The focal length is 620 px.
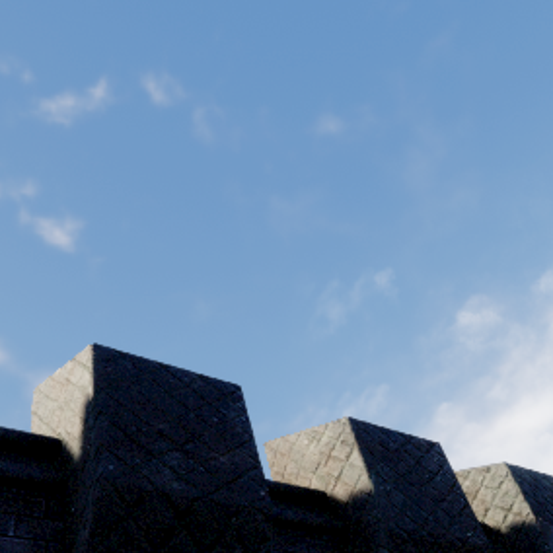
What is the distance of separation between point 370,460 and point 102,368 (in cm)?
258

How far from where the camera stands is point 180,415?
14.4 ft

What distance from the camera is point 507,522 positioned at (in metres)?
6.76

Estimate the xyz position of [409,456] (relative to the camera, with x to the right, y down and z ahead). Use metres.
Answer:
(1.28, 1.78, 5.89)

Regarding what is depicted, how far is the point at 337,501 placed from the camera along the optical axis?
544cm

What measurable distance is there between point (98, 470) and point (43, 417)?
1.40m

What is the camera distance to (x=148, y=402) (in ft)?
14.1

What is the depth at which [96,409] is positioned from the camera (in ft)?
13.0

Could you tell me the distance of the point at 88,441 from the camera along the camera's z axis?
383 centimetres

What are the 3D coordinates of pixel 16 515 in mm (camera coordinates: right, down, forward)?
(-1624, 1502, 3605)

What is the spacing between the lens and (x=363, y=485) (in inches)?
208

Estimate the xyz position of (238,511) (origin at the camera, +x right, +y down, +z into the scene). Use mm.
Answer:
(-260, 1637, 4077)

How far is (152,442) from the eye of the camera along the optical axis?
4.03 meters

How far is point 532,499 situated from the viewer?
6.78m
